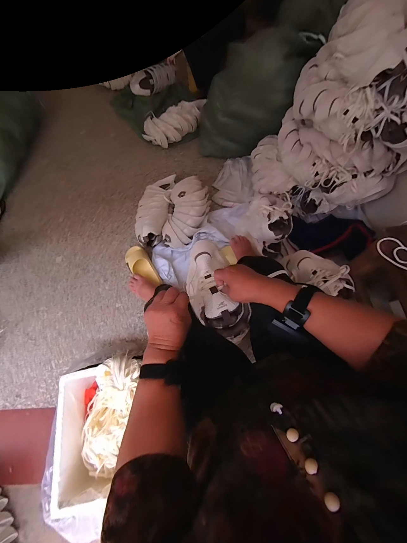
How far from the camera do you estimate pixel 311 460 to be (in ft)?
0.57

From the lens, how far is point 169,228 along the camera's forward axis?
3.125 feet

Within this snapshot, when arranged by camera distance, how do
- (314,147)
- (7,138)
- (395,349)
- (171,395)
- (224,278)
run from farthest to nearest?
1. (7,138)
2. (314,147)
3. (224,278)
4. (171,395)
5. (395,349)

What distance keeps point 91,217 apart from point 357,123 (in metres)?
1.19

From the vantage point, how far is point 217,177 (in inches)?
46.44

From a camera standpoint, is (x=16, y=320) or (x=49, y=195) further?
(x=49, y=195)

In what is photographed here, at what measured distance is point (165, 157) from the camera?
1.29 m

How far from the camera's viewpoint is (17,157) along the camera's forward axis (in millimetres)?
1196

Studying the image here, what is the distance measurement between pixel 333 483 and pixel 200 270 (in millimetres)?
379

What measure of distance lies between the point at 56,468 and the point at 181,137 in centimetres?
152.2

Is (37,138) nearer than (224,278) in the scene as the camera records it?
No

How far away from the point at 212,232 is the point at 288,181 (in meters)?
0.39

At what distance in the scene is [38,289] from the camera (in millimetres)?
979

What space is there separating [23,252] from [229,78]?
1.23m

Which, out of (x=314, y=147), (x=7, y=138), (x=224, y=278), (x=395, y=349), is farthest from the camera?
(x=7, y=138)

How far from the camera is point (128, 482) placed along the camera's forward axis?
24.2 cm

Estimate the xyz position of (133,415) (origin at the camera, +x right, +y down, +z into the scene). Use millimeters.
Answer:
(-100, 206, 300)

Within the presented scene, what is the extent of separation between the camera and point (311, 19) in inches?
30.93

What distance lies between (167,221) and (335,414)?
903 millimetres

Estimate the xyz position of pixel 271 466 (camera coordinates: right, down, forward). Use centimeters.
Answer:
(5.9, 17.1, 18.4)

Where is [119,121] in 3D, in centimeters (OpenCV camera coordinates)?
(-56.6, -101.1, 141.3)

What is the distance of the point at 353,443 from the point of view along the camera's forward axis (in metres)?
0.17

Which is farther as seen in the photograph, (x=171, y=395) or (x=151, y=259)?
(x=151, y=259)
